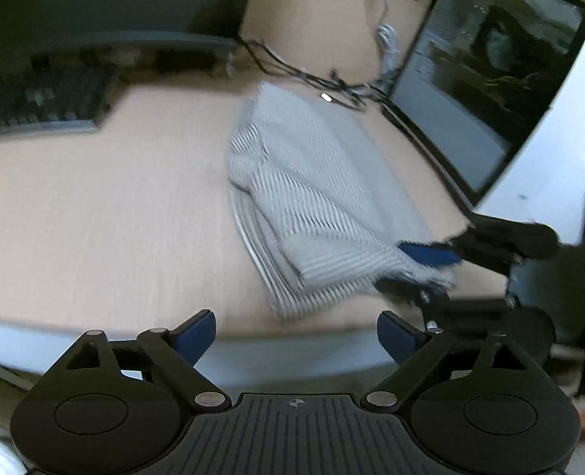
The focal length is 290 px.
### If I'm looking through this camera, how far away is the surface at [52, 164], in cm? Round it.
~25 centimetres.

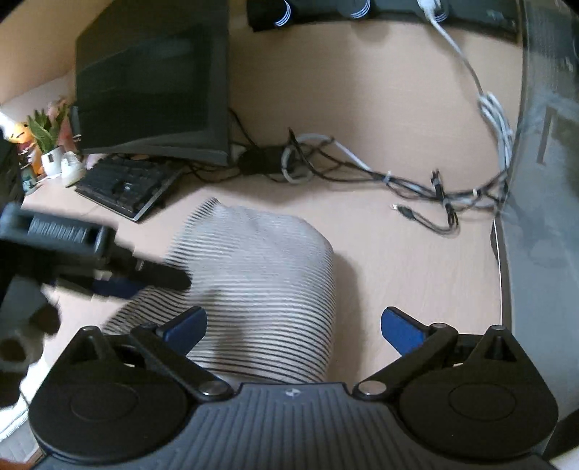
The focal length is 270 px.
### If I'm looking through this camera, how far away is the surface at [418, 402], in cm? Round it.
~5 centimetres.

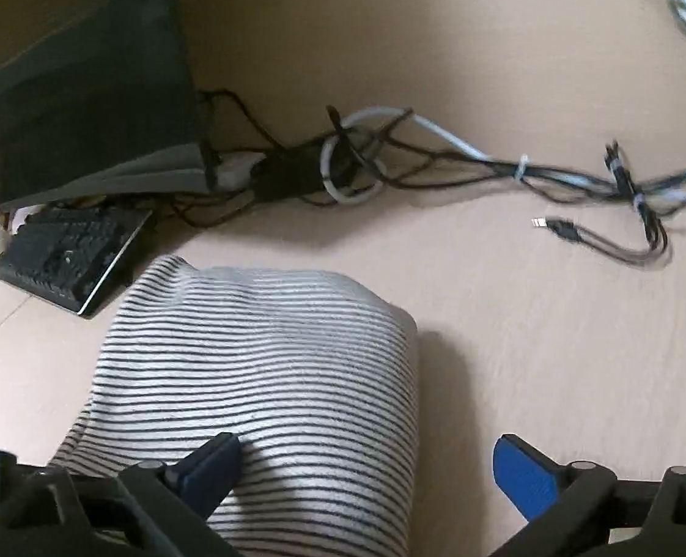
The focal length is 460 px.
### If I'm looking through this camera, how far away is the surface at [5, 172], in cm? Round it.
~59 centimetres.

